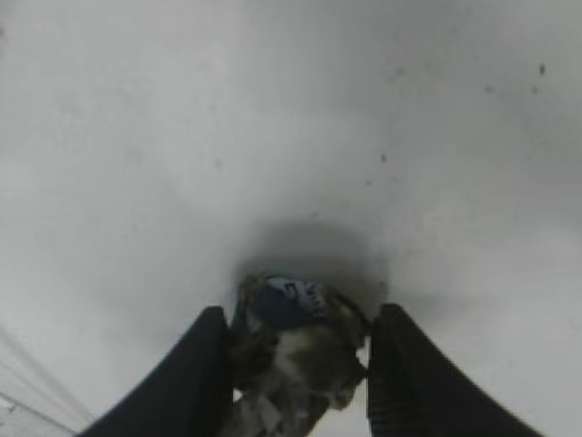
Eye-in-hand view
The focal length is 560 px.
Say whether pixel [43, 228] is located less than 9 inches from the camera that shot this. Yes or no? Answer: Yes.
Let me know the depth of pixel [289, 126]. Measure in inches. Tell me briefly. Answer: Roughly 4.1 inches.
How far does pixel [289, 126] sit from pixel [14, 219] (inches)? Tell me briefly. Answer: Approximately 2.4 inches.
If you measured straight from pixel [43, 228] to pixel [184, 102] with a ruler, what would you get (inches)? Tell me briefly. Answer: It comes to 1.6 inches.
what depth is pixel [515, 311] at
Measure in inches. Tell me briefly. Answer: 4.8 inches from the camera.
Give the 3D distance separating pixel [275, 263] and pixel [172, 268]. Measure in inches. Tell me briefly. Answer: 0.9 inches
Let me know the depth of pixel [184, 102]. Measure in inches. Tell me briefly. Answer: I'd estimate 4.0 inches.
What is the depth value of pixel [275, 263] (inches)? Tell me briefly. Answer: It's roughly 4.7 inches from the lens.
